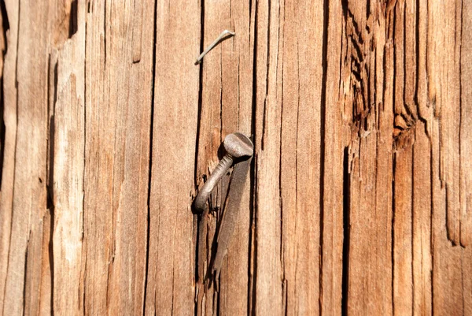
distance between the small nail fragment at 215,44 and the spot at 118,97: 31 millimeters
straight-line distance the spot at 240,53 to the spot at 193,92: 17 millimeters
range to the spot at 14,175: 164 millimeters
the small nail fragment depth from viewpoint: 172 millimeters
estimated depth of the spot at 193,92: 172 millimeters
